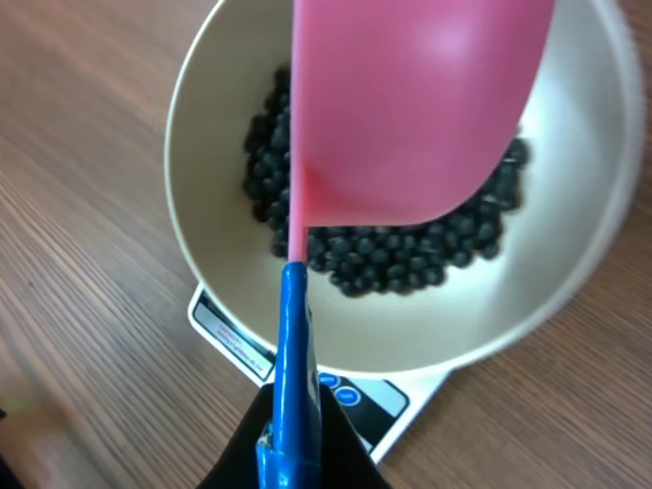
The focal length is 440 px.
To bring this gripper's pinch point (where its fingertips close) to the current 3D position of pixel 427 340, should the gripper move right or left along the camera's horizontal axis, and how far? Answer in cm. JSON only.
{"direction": "right", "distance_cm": 4.5}

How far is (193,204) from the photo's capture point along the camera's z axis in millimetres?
194

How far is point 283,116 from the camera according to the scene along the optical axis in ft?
0.697

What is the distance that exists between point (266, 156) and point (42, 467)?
0.367m

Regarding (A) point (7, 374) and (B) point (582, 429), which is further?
(A) point (7, 374)

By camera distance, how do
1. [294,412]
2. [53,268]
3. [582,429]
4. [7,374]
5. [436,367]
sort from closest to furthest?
[294,412], [436,367], [582,429], [53,268], [7,374]

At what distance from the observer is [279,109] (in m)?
0.218

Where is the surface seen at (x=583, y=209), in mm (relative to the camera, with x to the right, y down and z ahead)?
(83, -11, 147)

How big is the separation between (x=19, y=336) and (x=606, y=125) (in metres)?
0.453

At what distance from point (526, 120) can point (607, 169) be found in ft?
0.213

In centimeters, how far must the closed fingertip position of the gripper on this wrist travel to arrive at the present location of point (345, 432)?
2.6

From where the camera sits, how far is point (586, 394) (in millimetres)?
225

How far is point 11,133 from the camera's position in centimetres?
37.6

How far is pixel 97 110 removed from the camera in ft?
1.106

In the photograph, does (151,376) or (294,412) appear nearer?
(294,412)

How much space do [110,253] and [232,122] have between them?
7.40 inches

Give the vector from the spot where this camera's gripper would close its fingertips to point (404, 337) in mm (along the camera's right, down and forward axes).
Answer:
(37, 3, 85)

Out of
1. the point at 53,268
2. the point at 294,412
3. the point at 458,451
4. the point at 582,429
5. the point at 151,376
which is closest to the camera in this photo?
the point at 294,412

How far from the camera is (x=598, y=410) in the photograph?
22.4cm

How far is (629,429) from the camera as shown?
22.0cm

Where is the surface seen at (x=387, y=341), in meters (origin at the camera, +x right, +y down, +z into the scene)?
(0.024, 0.039, 0.179)

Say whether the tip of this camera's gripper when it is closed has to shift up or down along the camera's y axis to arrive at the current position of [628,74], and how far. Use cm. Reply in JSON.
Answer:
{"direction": "up", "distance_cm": 8.2}

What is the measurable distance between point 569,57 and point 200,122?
0.146 metres

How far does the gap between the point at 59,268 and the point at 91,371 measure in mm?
91

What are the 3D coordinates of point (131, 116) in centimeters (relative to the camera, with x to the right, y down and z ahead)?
(-14.8, -9.8, 32.4)

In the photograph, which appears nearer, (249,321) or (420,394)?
(249,321)

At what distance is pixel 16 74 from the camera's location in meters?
0.371
